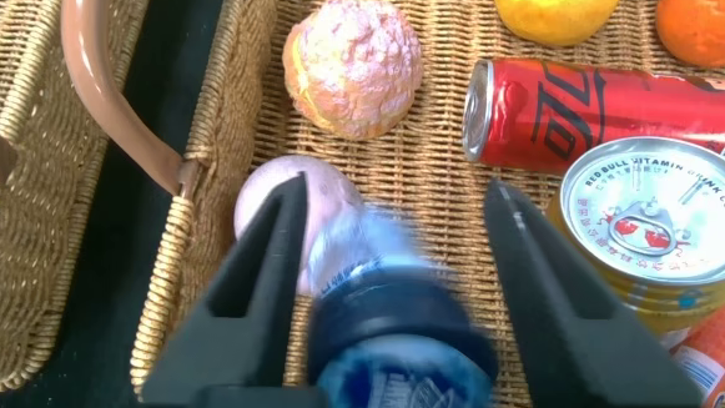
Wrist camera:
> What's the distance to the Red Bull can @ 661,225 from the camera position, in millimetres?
132 mm
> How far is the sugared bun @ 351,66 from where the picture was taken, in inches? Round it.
8 in
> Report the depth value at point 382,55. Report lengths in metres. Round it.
0.20 m
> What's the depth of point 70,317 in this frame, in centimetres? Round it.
21 cm
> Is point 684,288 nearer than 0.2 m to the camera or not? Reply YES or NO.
YES
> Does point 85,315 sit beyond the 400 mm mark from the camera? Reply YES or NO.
NO
